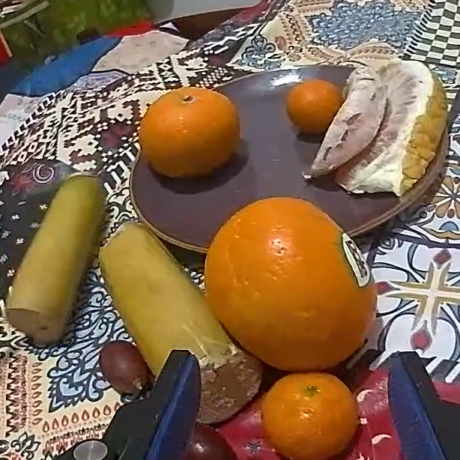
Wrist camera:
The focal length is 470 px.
Does the big stickered orange at pixel (x=289, y=288) measure narrower than 10 cm? Return a boolean.
True

Going from the big stickered orange at pixel (x=289, y=288) to the dark round plate at pixel (x=185, y=210), what are the camera-frame left/right, up/down and forward/back distances? Answer in cm.
left by 6.0, up by 3.6, forward by 11.4

